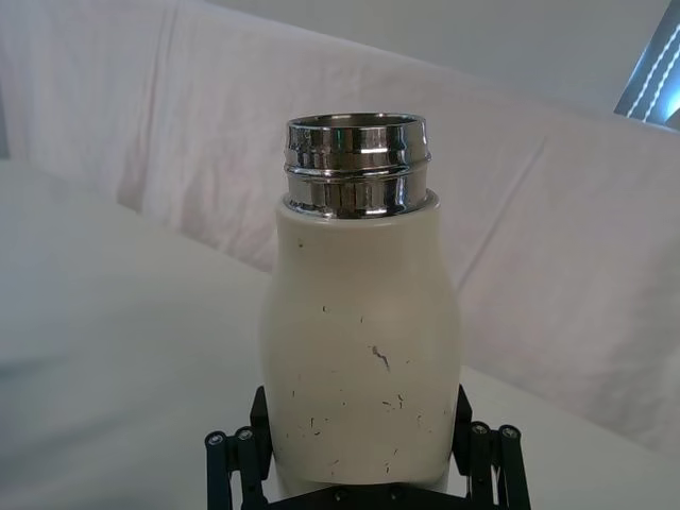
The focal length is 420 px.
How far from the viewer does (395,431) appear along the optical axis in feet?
0.432

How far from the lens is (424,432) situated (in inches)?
5.40

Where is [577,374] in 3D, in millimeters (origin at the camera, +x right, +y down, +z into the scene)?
(287, 138, 509)

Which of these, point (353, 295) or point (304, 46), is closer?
point (353, 295)

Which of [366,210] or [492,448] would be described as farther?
[492,448]

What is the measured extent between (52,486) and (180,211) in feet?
1.610

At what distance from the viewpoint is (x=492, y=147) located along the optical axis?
1.562ft

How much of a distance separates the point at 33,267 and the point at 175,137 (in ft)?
0.966

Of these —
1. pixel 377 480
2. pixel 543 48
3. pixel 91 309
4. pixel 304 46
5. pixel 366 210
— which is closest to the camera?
pixel 366 210

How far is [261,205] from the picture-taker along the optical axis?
2.035ft

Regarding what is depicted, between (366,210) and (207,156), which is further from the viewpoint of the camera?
(207,156)

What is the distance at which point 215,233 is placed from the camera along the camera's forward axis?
0.661 m

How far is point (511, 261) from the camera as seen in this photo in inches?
19.62

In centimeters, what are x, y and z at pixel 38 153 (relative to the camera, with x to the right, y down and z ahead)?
(-55.8, -19.8, 75.8)

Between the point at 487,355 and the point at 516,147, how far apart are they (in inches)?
10.23

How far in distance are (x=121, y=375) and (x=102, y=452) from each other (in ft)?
0.246

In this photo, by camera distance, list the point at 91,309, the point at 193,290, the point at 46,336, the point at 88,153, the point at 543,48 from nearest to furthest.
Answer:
the point at 46,336 < the point at 91,309 < the point at 193,290 < the point at 543,48 < the point at 88,153

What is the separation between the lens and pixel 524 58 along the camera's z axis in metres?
0.611

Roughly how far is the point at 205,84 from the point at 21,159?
0.450 metres

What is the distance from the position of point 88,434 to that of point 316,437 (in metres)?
0.225

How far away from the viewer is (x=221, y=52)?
0.581 m

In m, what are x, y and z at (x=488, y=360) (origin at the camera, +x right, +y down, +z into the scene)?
(0.187, 0.128, 0.540)

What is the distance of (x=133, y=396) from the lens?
1.039ft
